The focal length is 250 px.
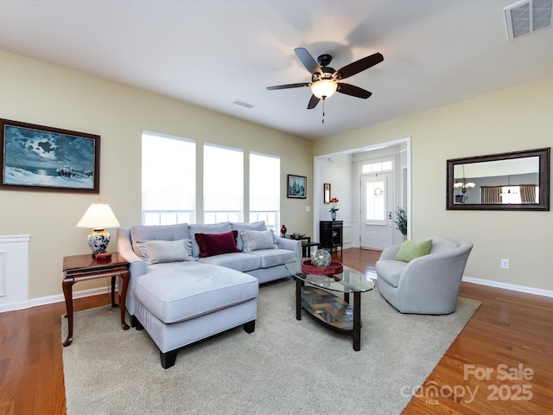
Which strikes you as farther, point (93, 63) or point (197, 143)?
point (197, 143)

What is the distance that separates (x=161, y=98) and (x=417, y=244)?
4.15 m

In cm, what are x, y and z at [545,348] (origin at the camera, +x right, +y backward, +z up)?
(217, -203, -114)

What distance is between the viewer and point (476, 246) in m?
3.86

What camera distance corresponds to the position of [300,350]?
198cm

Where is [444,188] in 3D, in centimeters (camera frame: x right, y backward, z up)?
(277, -416, 32)

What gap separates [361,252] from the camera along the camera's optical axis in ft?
21.9

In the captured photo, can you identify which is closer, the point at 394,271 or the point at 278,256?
the point at 394,271

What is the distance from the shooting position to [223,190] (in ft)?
15.0

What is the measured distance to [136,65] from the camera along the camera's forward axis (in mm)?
2977

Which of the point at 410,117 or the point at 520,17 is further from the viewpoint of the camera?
the point at 410,117

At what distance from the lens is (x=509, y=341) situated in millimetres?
2152

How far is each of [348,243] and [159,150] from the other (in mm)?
5576

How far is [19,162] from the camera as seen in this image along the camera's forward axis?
280 centimetres

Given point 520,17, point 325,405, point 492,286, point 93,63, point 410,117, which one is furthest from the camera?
point 410,117

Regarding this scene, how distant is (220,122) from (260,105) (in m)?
0.84

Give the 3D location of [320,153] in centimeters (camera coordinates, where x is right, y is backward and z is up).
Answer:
(107, -607, 130)

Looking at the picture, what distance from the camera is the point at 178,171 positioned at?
405 centimetres

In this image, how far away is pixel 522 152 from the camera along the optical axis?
11.4ft

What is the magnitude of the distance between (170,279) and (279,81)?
273cm

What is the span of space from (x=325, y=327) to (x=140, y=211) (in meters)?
2.95

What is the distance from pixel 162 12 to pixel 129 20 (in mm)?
353

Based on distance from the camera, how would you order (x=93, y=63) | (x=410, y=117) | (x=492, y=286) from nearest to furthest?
(x=93, y=63) → (x=492, y=286) → (x=410, y=117)
